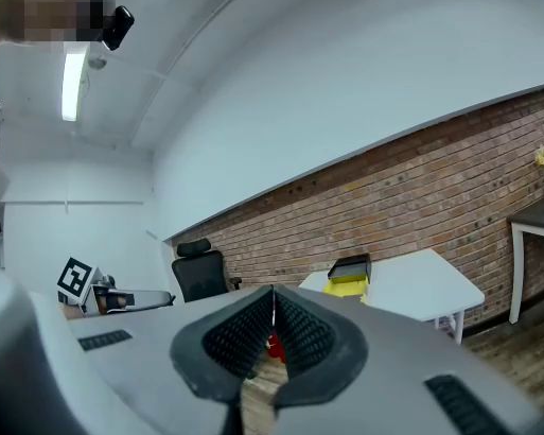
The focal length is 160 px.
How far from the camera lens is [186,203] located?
1.780 metres

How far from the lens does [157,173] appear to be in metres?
2.315

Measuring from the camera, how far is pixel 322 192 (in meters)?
1.047

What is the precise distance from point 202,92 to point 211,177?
1.146 metres

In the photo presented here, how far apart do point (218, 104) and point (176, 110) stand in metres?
1.013

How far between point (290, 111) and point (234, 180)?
0.693 meters

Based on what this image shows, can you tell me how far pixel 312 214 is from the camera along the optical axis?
3.612ft

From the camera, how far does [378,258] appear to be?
2.869ft

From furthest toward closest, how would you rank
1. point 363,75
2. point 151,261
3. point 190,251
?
point 151,261 > point 190,251 > point 363,75

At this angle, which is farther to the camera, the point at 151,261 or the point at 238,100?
the point at 151,261

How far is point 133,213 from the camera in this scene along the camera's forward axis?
210.7 centimetres

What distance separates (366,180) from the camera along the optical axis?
88.3 cm

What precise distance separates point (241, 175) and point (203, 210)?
24.81 inches

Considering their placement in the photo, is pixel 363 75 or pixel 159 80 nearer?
pixel 363 75

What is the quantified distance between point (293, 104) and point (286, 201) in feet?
2.326

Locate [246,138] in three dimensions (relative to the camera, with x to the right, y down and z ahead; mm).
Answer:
(-211, -639, 1198)

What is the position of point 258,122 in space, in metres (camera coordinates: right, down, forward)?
(-0.113, -0.742, 1.125)

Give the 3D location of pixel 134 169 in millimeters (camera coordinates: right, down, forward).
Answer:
(-2392, -789, 2206)

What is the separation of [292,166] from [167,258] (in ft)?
8.178

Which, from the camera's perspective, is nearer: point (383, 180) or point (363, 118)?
point (363, 118)

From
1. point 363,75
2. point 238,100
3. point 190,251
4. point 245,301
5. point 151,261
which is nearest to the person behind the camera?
point 245,301

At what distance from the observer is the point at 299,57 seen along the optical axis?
0.874 metres

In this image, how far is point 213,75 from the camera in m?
1.404
